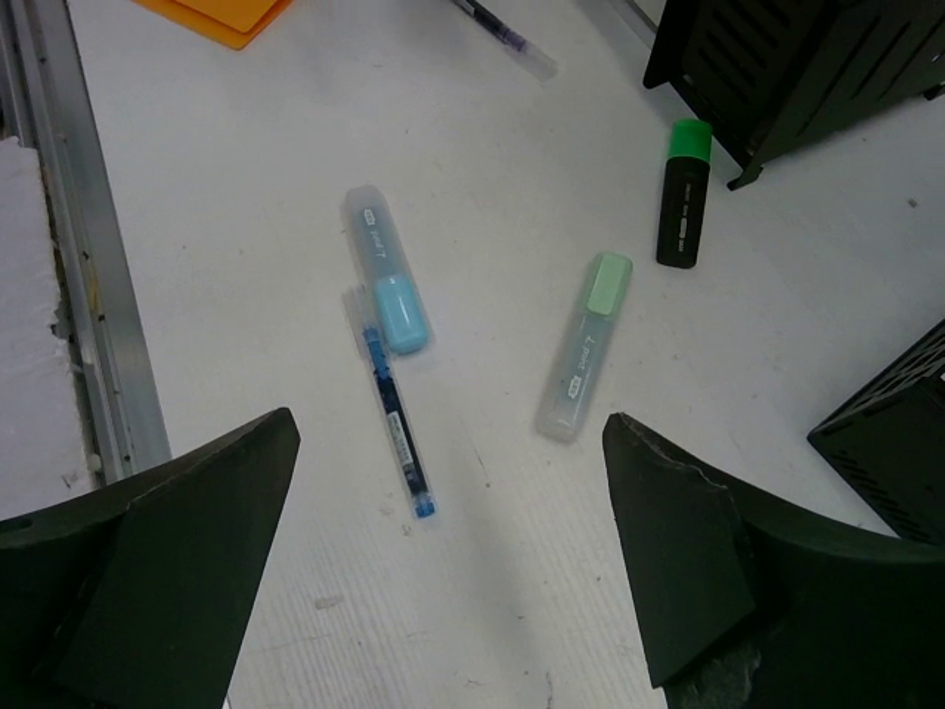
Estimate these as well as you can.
Operator: Which direction in the picture, left or right, would the light green highlighter seen at 586,341 travel if it were pushed directly away from the gripper?
Robot: Right
Operator: If the gripper were directly over the blue highlighter seen at 387,288 but should be over the light green highlighter seen at 586,341, which way should it shift to correct the error, right or left?
Robot: Right
